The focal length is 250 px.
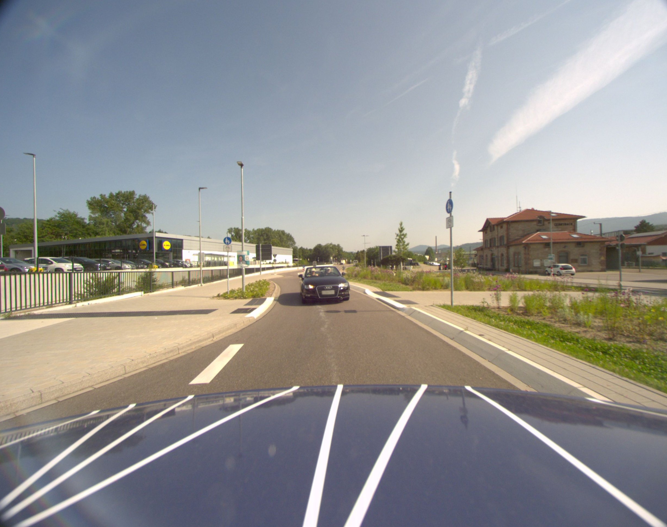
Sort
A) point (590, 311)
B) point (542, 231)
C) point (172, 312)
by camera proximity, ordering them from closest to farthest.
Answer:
point (590, 311)
point (172, 312)
point (542, 231)

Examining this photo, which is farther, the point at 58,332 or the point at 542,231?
the point at 542,231

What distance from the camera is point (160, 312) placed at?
8805 mm

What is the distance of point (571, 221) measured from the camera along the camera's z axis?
38120 millimetres

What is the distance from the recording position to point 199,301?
1184 cm

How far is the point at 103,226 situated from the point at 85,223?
4.75 meters

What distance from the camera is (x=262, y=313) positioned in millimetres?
8076

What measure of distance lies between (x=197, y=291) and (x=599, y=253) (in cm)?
4770

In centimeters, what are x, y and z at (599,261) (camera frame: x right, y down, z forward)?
(3597, -25, 3242)

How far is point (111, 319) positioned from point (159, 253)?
5215cm

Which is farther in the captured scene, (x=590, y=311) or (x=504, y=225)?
(x=504, y=225)

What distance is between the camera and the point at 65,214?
7417 cm

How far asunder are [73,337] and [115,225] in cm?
9820

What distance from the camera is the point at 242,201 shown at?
1221 cm

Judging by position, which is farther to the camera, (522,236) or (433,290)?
(522,236)

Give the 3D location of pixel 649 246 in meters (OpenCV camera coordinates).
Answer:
(71.32, -3.67, 53.74)

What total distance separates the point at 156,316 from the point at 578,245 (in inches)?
1846

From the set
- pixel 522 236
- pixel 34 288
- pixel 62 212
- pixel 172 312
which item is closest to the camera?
pixel 172 312

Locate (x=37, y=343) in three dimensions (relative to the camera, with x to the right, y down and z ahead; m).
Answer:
(-6.21, 1.67, 5.44)

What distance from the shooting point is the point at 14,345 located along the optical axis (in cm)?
532

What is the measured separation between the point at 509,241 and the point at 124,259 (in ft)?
171

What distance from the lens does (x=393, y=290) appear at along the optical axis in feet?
38.6

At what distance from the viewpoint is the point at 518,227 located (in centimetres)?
4024
